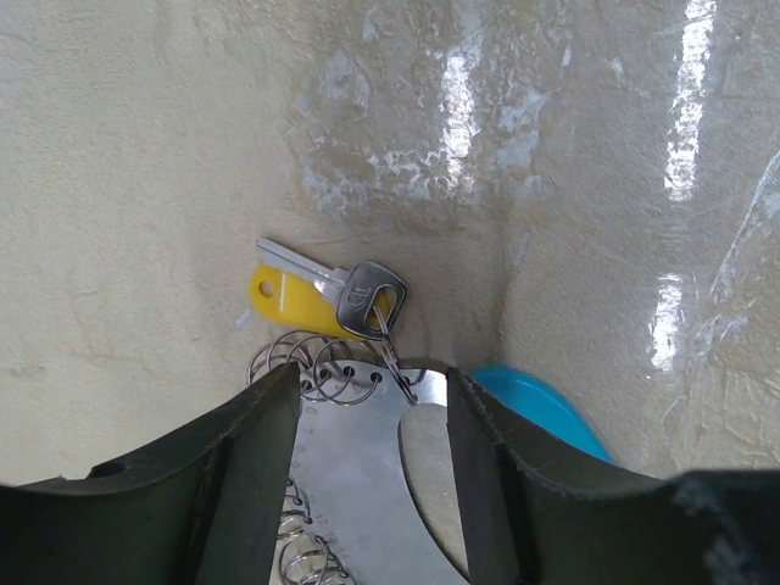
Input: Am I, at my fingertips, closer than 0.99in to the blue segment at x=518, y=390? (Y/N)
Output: N
